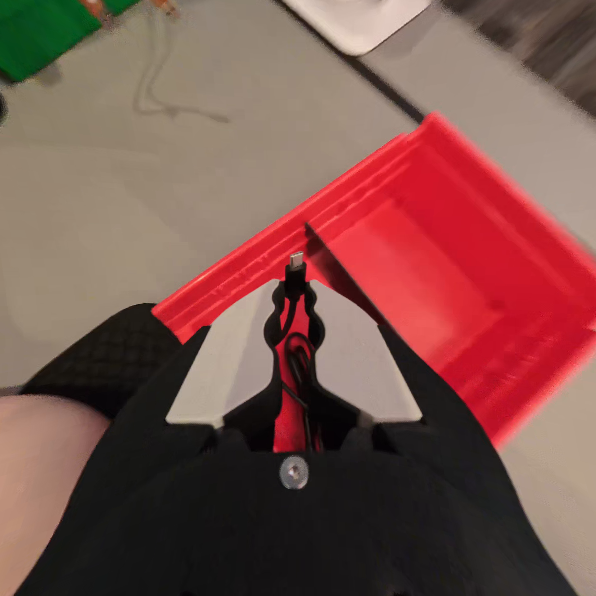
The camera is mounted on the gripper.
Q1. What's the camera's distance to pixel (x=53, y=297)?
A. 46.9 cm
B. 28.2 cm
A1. B. 28.2 cm

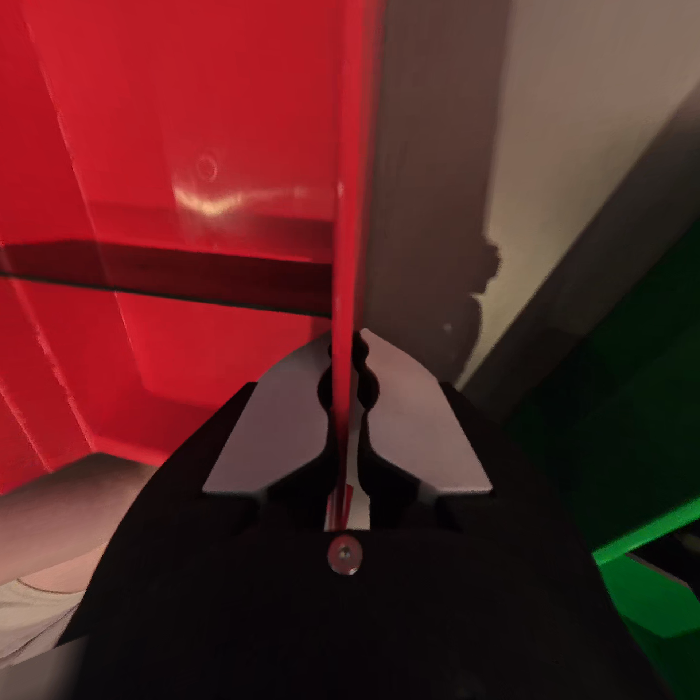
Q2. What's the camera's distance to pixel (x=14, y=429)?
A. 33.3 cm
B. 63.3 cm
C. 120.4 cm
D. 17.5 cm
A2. D. 17.5 cm

